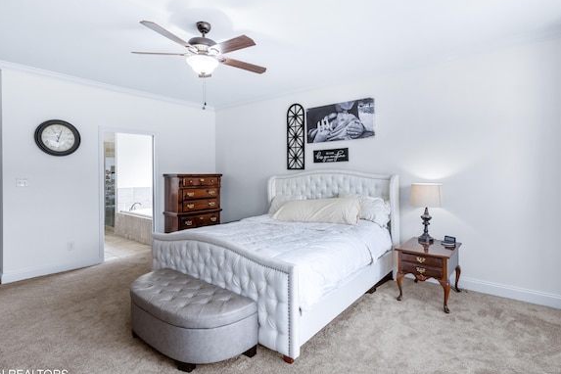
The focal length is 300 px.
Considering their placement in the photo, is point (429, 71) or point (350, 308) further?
point (429, 71)

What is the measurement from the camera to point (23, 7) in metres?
2.45

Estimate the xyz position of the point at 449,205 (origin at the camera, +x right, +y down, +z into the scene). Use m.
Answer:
(1.93, 0.21, 3.35)

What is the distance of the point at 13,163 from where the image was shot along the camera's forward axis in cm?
383

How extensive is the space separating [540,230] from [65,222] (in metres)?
5.65

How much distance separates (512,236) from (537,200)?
0.43 metres

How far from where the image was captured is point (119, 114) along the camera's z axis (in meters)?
4.74

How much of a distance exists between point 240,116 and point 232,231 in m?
3.02

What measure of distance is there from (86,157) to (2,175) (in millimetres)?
909

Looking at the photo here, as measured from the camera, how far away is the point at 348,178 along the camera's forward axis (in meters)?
4.07

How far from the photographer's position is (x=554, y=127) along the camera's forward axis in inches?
107

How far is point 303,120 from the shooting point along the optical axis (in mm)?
4628

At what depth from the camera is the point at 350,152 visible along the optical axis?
4170 mm

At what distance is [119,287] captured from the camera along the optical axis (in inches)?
141

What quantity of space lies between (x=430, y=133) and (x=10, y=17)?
4195 millimetres

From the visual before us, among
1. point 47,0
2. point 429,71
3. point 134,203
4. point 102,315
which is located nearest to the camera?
point 47,0

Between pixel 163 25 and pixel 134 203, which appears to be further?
pixel 134 203

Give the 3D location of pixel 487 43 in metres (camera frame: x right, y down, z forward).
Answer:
(2.12, -1.47, 2.98)

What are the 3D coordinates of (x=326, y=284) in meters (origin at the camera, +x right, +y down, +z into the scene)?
(0.36, 0.74, 2.30)

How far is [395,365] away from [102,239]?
4.31 m

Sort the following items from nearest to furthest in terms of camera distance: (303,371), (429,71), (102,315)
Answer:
(303,371) < (102,315) < (429,71)

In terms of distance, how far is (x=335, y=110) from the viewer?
4264 millimetres

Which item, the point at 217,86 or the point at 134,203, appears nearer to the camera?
the point at 217,86
